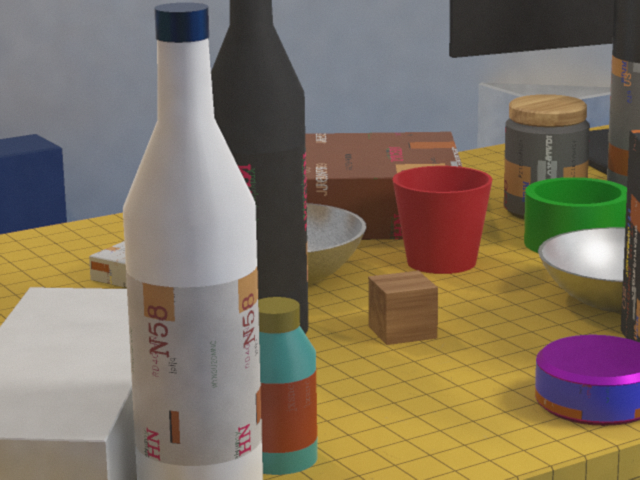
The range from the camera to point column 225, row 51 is 1.20 meters.
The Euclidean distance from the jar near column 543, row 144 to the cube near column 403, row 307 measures 0.33 meters.
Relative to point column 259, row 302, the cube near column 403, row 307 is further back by 0.20 meters.
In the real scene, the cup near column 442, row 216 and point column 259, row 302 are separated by 0.37 meters, point to point.
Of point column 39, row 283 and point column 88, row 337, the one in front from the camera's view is point column 88, row 337.
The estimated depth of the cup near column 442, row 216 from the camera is 1.38 meters.
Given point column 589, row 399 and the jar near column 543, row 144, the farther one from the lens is the jar near column 543, row 144.
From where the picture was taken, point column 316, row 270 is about 1.34 meters away.
